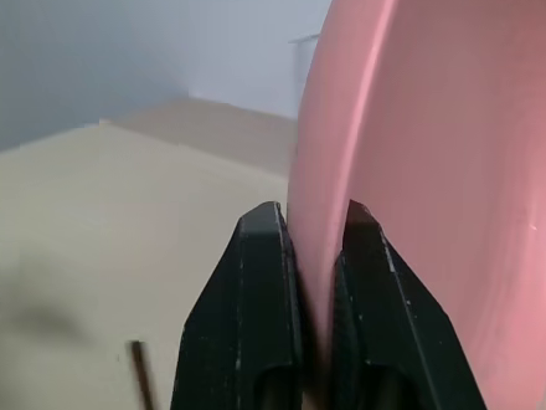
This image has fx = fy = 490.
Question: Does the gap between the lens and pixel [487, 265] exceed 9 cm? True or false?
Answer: true

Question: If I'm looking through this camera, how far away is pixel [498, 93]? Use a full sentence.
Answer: The camera sees pixel [498, 93] at a depth of 18.0 cm.

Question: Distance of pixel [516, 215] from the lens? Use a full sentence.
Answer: The depth of pixel [516, 215] is 20.4 cm.

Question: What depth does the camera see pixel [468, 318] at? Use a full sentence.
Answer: Measured from the camera, pixel [468, 318] is 18.6 cm away.

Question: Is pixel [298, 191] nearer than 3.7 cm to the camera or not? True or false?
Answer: false

